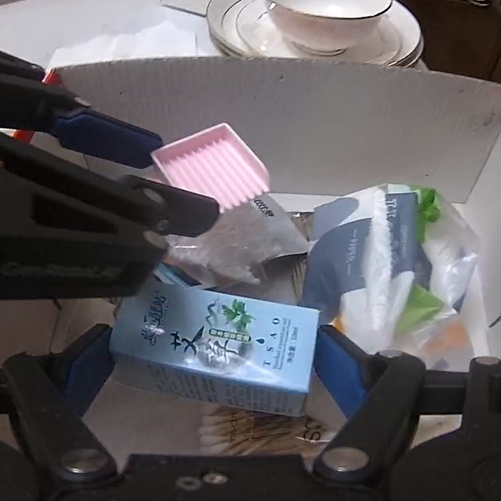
Prompt: Along the viewing direction, how far away is the box? [centimeters] Use a full sentence.
Response: The distance from the camera to the box is 23.1cm.

Prompt: Give the depth of the light blue carton relative to the camera. [centimeters] Use a full sentence.
Response: In camera coordinates, the light blue carton has a depth of 12.7cm.

Prompt: From the image, estimate how long the light blue carton really is. [centimeters] Use a full sentence.
Response: Taking its longest dimension, the light blue carton measures about 6.1cm.

